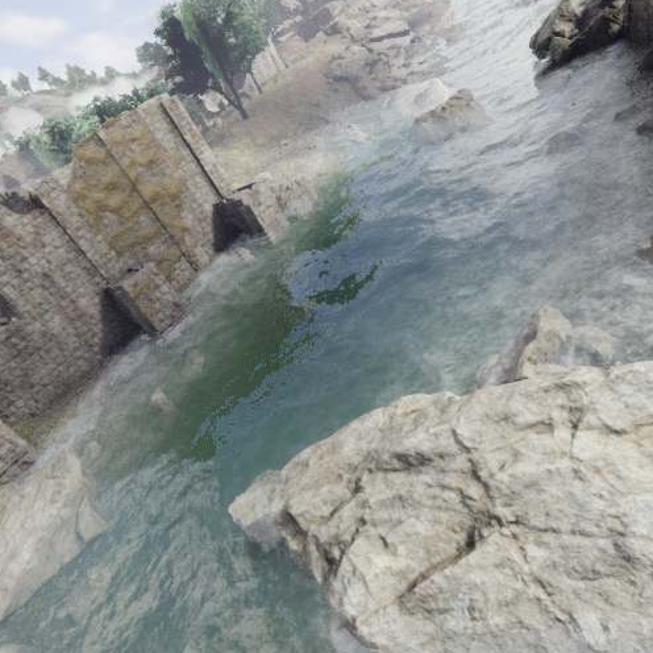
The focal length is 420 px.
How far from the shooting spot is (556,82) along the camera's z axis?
74.5 ft

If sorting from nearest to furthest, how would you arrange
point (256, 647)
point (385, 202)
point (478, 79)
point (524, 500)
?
point (524, 500), point (256, 647), point (385, 202), point (478, 79)

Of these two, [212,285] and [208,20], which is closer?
[212,285]

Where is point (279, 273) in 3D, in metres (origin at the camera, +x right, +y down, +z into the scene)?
(-2.69, -2.98, 23.31)

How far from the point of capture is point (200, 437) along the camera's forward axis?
1567cm

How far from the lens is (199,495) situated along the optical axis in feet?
44.6

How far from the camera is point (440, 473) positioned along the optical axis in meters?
7.02

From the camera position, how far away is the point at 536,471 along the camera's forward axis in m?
6.47

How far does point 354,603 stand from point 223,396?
1141cm

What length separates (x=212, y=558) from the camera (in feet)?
38.2

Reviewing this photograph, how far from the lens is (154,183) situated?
24198 mm

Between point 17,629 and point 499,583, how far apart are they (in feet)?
46.6

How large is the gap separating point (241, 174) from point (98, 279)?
56.5ft

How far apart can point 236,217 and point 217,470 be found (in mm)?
17647

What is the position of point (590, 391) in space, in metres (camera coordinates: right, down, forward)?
(3.98, 0.99, 6.75)

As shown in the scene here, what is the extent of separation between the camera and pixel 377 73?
52674 millimetres

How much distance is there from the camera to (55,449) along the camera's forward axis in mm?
17839

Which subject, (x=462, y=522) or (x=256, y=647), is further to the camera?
(x=256, y=647)

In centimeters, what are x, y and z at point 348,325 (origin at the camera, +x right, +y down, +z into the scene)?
(82, -4, 1735)

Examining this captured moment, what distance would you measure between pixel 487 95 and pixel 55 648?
3531 centimetres

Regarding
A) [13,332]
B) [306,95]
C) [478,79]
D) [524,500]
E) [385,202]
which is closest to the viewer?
[524,500]

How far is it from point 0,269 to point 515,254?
22.3 m

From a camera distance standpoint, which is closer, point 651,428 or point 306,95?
point 651,428
